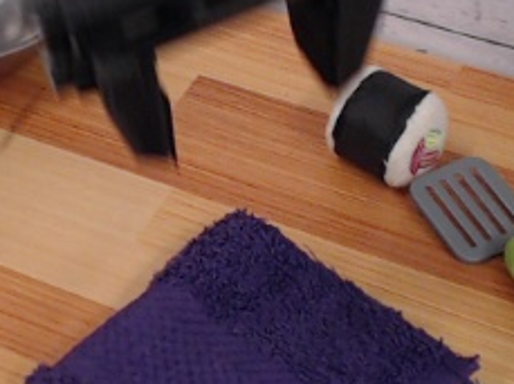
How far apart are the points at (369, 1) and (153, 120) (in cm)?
6.5
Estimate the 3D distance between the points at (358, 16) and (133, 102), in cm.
6.5
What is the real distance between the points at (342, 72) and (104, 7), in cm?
8.2
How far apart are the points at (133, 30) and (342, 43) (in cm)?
6.0
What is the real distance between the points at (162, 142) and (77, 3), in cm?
5.4
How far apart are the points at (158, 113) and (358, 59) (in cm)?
6.1
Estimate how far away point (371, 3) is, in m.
0.36
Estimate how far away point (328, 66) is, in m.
0.39
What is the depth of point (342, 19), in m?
0.36
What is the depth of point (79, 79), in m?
0.35
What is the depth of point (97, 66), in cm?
35.0
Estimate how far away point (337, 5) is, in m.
0.36
